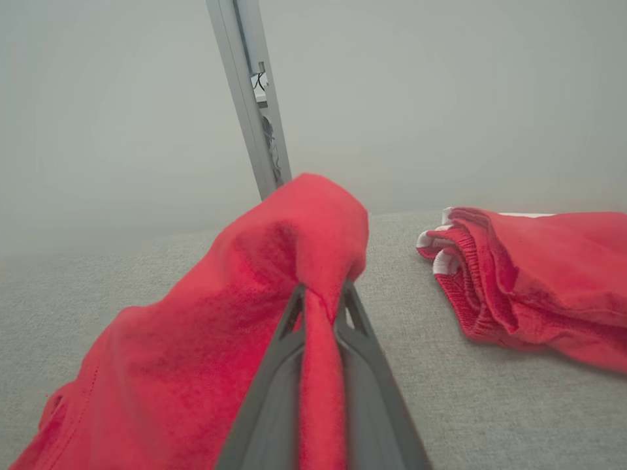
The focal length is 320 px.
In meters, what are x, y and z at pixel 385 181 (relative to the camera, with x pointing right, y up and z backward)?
(0.134, 0.101, -0.603)

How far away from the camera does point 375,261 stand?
0.28 m

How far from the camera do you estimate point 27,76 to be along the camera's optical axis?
1.700ft

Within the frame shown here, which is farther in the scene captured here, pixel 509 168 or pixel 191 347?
pixel 509 168

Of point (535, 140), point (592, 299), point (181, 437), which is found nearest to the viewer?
point (181, 437)

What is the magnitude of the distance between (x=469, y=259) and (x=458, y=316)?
0.04 m

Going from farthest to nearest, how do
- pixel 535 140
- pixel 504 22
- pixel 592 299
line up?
pixel 535 140 > pixel 504 22 > pixel 592 299

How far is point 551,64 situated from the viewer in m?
0.47

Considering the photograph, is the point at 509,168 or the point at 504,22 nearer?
the point at 504,22

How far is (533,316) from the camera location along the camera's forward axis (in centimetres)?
16.9

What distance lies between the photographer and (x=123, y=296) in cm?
29.6

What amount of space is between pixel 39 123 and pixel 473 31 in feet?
2.45

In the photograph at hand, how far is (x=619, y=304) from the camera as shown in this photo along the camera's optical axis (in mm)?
158

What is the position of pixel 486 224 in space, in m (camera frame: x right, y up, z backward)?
(0.112, 0.007, -0.206)

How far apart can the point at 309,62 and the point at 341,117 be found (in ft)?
0.32

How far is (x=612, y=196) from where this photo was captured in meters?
0.57

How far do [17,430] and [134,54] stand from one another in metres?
0.52

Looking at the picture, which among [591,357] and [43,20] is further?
[43,20]

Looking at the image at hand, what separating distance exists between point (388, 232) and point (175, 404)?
24.5 cm

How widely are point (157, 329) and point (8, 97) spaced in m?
0.70

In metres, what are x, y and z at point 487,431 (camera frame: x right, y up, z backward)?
(0.088, -0.099, -0.158)

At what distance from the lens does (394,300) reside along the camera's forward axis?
237mm

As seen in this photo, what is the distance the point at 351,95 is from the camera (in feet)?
1.72
